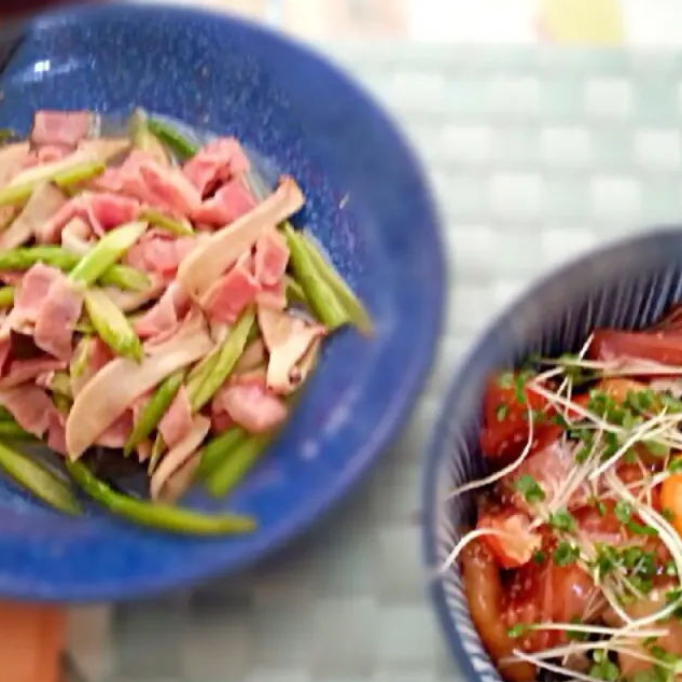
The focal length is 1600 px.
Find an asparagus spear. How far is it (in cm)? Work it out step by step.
Location: (157, 510)
Edge pixels: (67, 471), (252, 529)
Size in pixels = √((252 − 67)² + (529 − 471)²) = 194 px
Real size ≈ 5.6 cm
Distance from the camera = focal length × real size ÷ size in pixels = 1600 × 5.6 ÷ 194 = 46.2 cm
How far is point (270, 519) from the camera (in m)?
0.446
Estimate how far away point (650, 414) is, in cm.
47.2
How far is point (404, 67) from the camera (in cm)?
55.4
